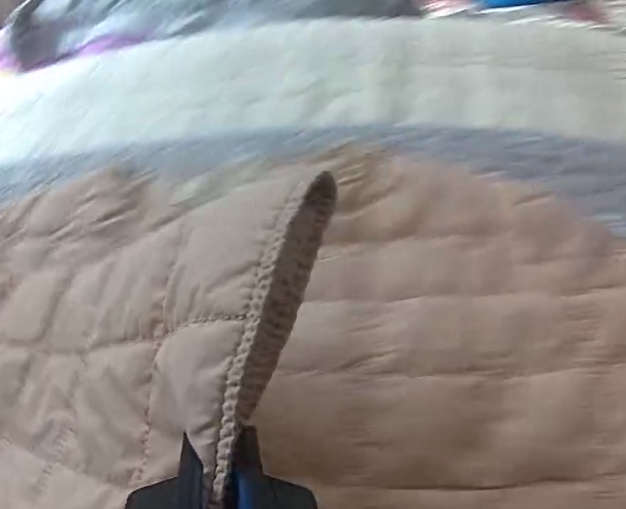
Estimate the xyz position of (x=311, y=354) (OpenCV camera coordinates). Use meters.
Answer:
(0.000, 0.053, 0.272)

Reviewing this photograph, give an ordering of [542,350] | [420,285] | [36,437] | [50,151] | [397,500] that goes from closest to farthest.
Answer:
[36,437] < [397,500] < [542,350] < [420,285] < [50,151]

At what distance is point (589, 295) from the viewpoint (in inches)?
10.34

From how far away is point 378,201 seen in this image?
327 mm

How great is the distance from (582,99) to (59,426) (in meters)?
0.461

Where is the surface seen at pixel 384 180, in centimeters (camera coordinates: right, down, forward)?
(4.8, -4.8, 33.5)

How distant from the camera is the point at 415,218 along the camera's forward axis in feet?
1.037

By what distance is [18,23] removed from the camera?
0.836 metres

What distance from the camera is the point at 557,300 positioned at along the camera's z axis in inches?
10.41

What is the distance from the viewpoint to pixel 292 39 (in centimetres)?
53.6

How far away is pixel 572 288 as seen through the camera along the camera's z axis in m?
0.267

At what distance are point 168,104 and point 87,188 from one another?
0.147m

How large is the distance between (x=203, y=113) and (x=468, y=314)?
31.5 cm

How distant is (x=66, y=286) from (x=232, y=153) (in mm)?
231

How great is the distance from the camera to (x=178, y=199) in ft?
1.202

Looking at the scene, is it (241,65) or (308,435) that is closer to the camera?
(308,435)

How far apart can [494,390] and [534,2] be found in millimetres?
1238

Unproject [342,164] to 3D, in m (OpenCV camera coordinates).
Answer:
(0.021, -0.061, 0.351)

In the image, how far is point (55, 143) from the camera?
1.614ft

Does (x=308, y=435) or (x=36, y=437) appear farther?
(x=308, y=435)

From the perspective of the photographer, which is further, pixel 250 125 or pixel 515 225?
pixel 250 125

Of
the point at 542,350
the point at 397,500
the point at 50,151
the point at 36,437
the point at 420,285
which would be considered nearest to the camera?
the point at 36,437

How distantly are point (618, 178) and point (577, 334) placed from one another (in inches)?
6.37
